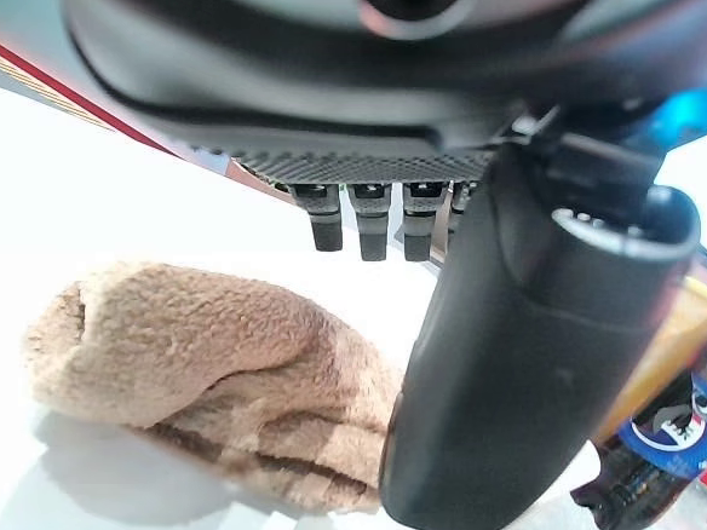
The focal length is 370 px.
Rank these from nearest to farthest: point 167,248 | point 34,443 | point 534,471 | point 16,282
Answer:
point 534,471 < point 34,443 < point 16,282 < point 167,248

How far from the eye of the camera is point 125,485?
11.7 centimetres

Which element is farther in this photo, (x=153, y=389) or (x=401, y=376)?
(x=401, y=376)

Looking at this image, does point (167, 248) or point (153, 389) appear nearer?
point (153, 389)

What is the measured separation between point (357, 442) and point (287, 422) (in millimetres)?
27

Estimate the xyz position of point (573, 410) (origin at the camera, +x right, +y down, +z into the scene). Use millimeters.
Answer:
(35, 23, 56)

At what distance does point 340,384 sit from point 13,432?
10.0 centimetres

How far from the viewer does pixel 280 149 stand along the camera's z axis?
0.07 metres

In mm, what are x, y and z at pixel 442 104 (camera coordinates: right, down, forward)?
(12, -21, 48)

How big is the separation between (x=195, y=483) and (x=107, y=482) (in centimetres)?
2.5

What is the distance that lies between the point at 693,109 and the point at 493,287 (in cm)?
3.5

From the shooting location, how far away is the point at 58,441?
11.9 centimetres

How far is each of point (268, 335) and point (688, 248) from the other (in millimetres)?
111

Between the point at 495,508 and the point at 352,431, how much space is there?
0.07 meters

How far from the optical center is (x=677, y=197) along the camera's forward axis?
0.154 feet

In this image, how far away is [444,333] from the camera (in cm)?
6.0

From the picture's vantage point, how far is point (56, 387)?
115mm

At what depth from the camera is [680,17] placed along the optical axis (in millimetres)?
36

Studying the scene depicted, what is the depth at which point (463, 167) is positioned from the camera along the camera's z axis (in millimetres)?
72

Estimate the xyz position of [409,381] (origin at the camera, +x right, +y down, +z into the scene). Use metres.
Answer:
(0.012, 0.024, 0.074)

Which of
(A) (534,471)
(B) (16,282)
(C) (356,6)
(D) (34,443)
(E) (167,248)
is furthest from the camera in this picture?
(E) (167,248)

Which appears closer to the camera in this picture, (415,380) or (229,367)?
(415,380)

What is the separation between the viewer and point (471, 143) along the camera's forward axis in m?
0.06
